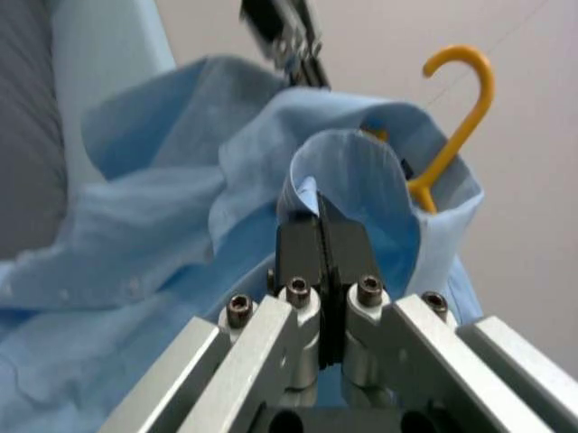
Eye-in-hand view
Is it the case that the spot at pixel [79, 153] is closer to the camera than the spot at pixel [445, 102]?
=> No.
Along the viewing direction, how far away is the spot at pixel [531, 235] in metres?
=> 0.505
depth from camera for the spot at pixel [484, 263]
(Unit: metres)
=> 0.526
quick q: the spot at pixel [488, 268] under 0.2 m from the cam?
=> No.
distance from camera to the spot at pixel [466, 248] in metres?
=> 0.541
